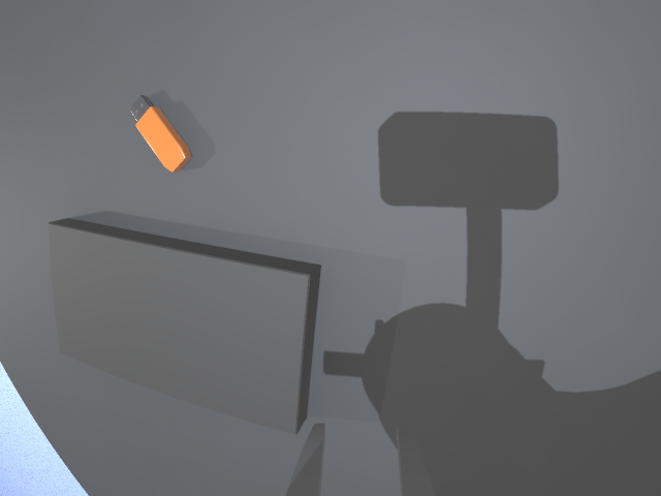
Shift needed to aim at the point at (262, 74), excluding any forward motion?
=> 5.2 cm left; 9.4 cm up.
In the gripper's frame, what is the left/right and up/down move toward the plug?
=> 11.2 cm left; 6.5 cm up.
Looking at the wrist feed, should the fingers be moved up or down to point at the point at (523, 84)?
=> Up.
Which direction and how far sideways to align the fingertips with the box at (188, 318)?
=> 9.5 cm left.
If we only count the gripper's forward direction, how far is the box from the fingertips?
=> About 10.4 cm.
am i left of the point at (523, 84)
=> Yes.
How far ahead, along the approach direction, is the point at (262, 74) from the gripper fingers?
=> About 14.2 cm.
